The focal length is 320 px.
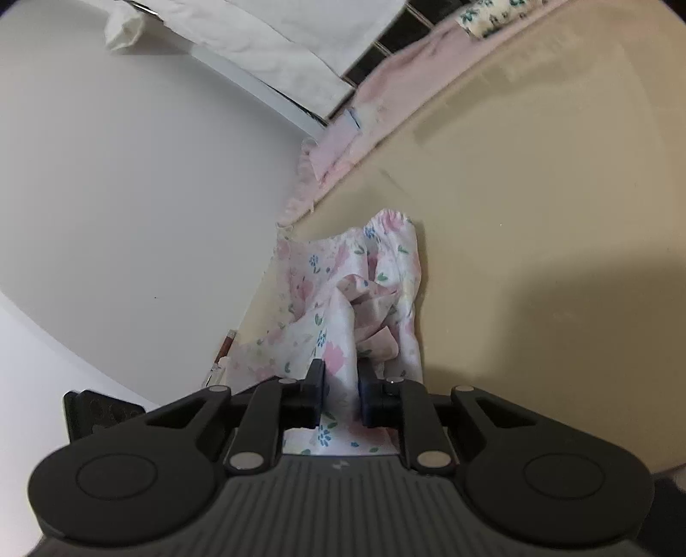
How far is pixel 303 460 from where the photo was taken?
0.190ft

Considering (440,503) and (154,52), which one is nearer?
(440,503)

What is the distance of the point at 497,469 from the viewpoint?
49 millimetres

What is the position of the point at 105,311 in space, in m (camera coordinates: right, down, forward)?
(-0.394, 0.031, 0.429)

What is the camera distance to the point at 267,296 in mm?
526

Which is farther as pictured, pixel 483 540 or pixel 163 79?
pixel 163 79

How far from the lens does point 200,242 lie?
23.17 inches

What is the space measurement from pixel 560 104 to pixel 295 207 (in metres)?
0.600

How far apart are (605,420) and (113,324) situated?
58.7 cm

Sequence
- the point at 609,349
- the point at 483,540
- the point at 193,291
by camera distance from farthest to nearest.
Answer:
the point at 193,291 → the point at 609,349 → the point at 483,540

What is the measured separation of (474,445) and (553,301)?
8.1cm

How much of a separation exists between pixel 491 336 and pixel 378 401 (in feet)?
0.230

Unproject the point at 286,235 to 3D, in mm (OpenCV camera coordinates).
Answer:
(-123, -124, 688)

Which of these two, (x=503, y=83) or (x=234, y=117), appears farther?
(x=234, y=117)

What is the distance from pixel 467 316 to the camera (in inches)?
5.97

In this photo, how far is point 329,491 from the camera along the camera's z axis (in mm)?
49

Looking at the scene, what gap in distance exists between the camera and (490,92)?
0.857ft

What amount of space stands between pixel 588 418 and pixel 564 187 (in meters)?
0.118

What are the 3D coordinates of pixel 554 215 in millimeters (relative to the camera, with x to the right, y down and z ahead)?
(106, -39, 132)

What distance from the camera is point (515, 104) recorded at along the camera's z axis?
21.1cm

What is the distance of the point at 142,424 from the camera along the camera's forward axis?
5.9 cm

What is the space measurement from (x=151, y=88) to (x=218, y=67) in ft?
0.805

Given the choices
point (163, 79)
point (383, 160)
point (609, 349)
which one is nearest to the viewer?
point (609, 349)
